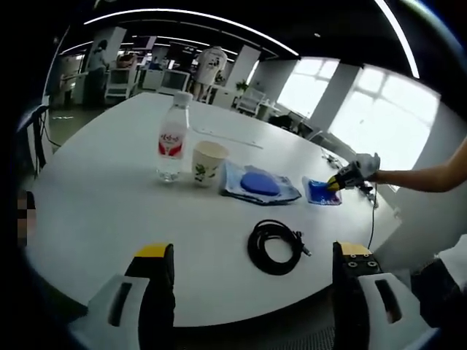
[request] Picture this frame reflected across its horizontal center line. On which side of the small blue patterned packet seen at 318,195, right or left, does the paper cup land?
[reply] left
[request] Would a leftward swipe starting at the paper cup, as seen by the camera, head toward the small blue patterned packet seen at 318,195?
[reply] no
